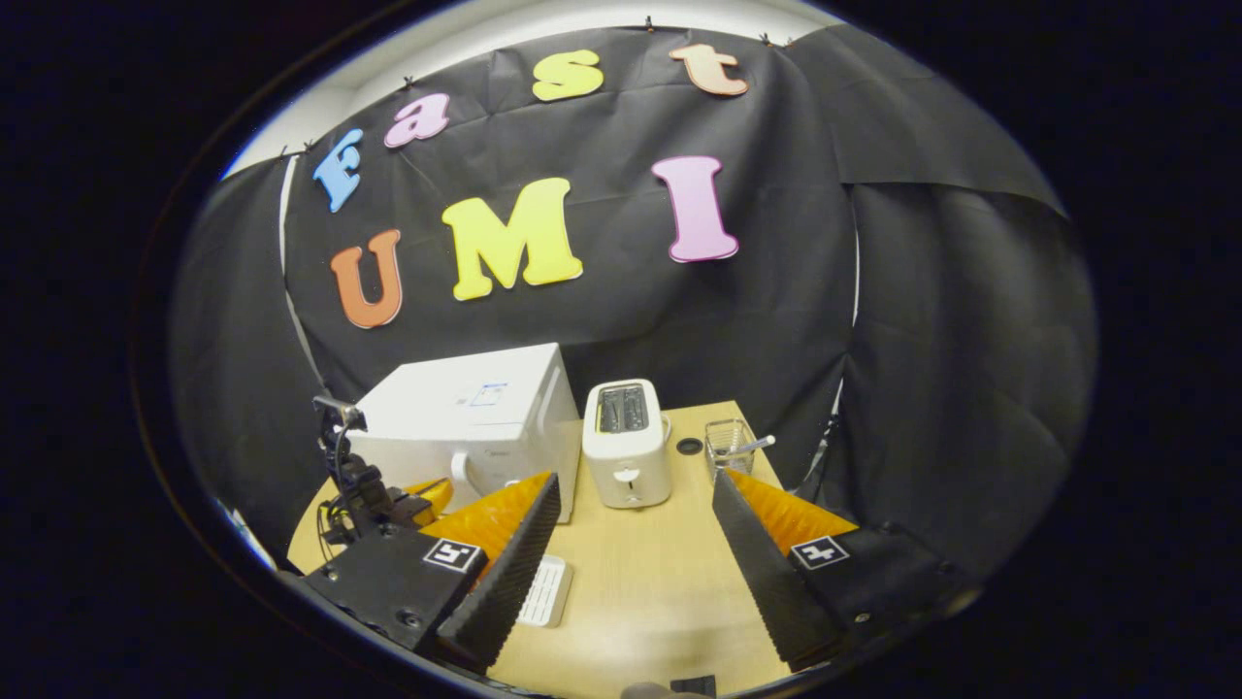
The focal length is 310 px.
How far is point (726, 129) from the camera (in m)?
0.574
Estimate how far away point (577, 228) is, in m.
0.706
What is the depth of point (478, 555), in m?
0.064
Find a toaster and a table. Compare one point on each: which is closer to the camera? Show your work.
Toaster: pixel (626, 456), depth ≈ 42.3 cm
Table: pixel (640, 582), depth ≈ 33.5 cm
Compare the depths: 33.5 < 42.3
Answer: table
